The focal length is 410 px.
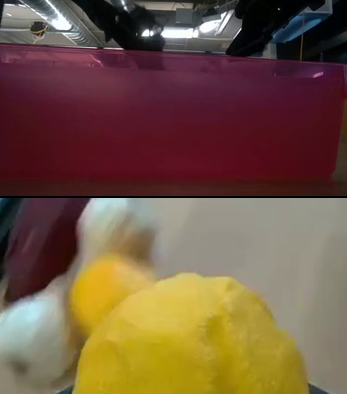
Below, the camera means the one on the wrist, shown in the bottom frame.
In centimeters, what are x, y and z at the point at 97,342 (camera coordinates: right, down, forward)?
(-1.5, 0.9, 7.7)

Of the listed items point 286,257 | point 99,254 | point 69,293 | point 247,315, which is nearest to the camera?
point 247,315

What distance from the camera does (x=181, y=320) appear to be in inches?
2.85

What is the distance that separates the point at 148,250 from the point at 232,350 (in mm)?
204

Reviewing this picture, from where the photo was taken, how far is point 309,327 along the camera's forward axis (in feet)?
0.780

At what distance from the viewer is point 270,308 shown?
0.803 ft

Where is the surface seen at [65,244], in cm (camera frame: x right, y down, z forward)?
(-6.7, -3.2, 25.5)

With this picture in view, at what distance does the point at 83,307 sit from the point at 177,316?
0.141m

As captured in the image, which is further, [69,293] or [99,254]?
[99,254]

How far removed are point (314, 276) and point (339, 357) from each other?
0.053m

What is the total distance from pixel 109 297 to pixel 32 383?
73 mm

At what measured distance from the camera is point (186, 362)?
6.8cm

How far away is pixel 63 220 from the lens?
0.833ft

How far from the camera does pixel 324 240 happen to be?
26.6 centimetres

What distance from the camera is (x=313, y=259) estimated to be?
260mm

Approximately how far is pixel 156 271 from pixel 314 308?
98 millimetres

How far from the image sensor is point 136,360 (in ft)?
0.230

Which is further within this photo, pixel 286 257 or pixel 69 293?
pixel 286 257

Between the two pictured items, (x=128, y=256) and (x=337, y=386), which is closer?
(x=337, y=386)

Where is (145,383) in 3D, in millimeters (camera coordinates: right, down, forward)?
(-5, 15, 68)

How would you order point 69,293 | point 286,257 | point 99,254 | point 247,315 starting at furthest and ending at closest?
point 286,257, point 99,254, point 69,293, point 247,315

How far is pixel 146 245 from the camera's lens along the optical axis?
0.258m

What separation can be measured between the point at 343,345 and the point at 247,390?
0.606 feet
